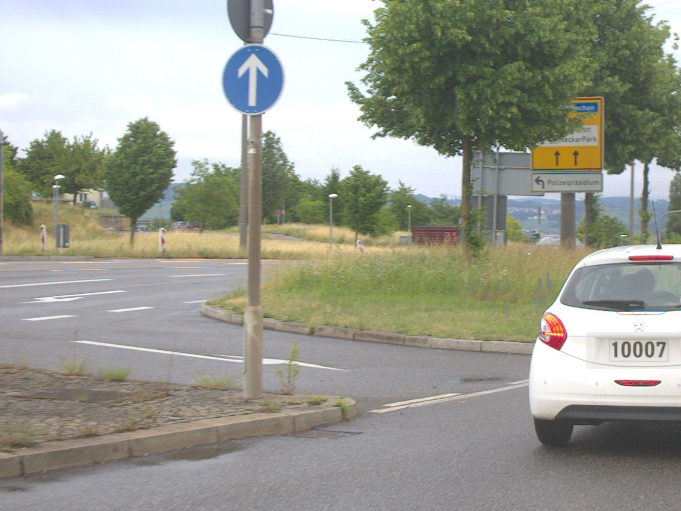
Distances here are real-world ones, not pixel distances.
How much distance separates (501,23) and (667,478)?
23.7 metres

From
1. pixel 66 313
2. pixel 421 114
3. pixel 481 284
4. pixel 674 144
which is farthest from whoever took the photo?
pixel 674 144

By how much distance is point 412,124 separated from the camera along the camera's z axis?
3645 centimetres

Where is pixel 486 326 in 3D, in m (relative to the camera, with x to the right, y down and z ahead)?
(2.10, 1.02, 24.01)

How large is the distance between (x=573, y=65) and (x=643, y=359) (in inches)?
968

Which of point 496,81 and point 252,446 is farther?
point 496,81

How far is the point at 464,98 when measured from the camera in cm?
3559

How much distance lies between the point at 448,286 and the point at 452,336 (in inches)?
321

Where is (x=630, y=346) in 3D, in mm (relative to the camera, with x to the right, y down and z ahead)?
(1902, 593, 10898)

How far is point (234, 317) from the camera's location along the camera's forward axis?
89.4 feet

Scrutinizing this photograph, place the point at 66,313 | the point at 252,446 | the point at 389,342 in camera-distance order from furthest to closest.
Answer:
1. the point at 66,313
2. the point at 389,342
3. the point at 252,446

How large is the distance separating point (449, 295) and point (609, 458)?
18.5 meters

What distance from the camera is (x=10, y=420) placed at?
39.2 ft

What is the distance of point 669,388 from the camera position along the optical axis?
10738mm

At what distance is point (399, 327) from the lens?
947 inches

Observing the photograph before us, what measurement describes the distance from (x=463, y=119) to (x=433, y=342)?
12600 mm

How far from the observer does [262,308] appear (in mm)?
27269

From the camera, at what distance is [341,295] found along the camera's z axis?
29509mm

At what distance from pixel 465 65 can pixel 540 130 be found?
2032mm

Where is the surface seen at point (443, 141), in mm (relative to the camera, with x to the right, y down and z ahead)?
(2348, -2566, 37648)

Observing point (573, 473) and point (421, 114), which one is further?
point (421, 114)

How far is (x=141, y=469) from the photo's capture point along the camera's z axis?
36.1 ft

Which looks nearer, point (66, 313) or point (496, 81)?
point (66, 313)
